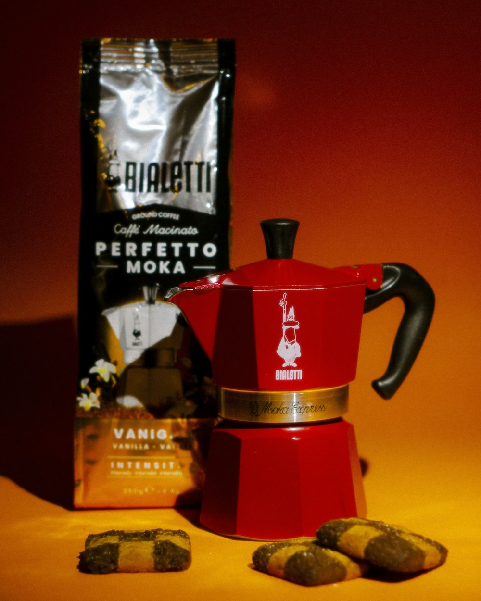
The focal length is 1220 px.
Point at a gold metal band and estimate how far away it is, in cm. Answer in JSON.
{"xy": [284, 406], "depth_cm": 59.7}
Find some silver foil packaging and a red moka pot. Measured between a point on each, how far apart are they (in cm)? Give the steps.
Silver foil packaging: at (149, 257), depth ≈ 65.3 cm
Red moka pot: at (292, 382), depth ≈ 59.4 cm
Gap across the image ≈ 9.7 cm
Depth gap = 65.3 - 59.4 = 5.9 cm
Straight-line distance = √(gap across the image² + depth gap²) = √(9.7² + 5.9²) = 11.4 cm
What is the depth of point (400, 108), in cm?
78.4
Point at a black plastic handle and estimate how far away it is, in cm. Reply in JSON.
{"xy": [408, 324], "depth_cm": 63.8}
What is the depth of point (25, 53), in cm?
78.3
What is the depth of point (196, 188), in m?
0.653
